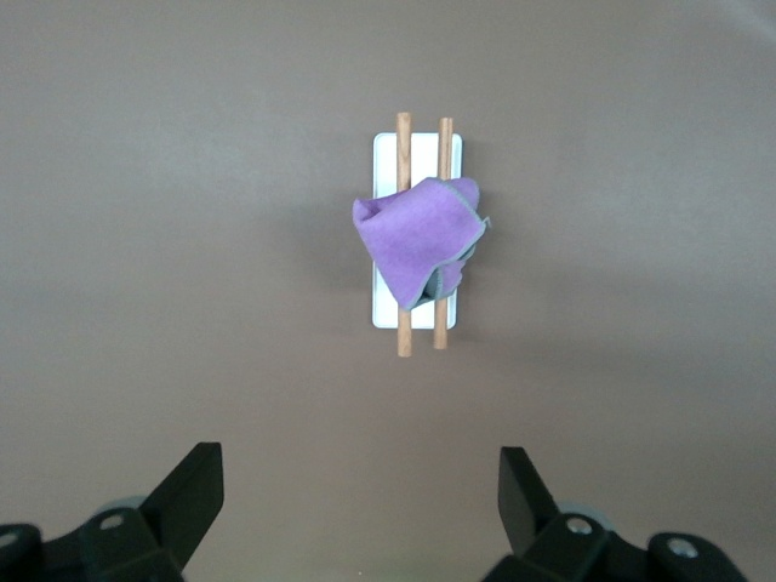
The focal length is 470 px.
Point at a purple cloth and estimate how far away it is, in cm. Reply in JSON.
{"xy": [421, 230], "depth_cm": 42.0}
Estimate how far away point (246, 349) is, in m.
0.62
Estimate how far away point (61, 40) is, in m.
0.56
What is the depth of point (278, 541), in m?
0.67
